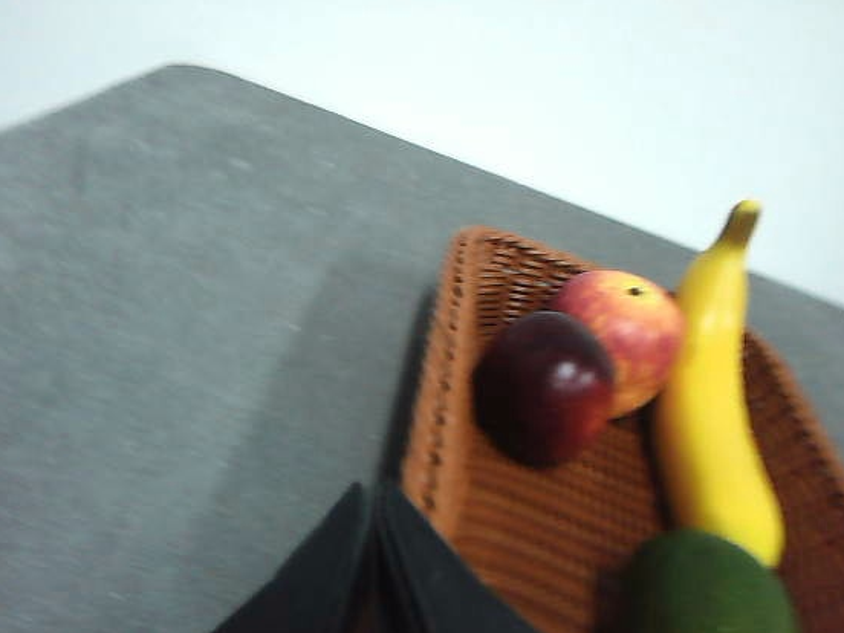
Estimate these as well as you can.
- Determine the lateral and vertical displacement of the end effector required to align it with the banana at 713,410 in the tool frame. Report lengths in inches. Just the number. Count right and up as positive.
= 6.3, -3.1
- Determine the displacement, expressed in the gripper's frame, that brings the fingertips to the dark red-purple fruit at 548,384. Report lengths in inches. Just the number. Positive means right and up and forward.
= 2.9, -2.0, 6.5
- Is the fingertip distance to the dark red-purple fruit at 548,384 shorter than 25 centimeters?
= Yes
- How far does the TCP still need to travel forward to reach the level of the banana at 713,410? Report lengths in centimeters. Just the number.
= 19.5
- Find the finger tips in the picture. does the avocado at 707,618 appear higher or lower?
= Lower
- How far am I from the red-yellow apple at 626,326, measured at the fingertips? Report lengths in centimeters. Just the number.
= 24.6
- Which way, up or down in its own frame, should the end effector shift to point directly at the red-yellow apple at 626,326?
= down
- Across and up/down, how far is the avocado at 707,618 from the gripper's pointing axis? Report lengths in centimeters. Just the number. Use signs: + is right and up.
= 10.1, -8.6
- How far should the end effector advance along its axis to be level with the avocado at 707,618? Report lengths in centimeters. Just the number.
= 6.5
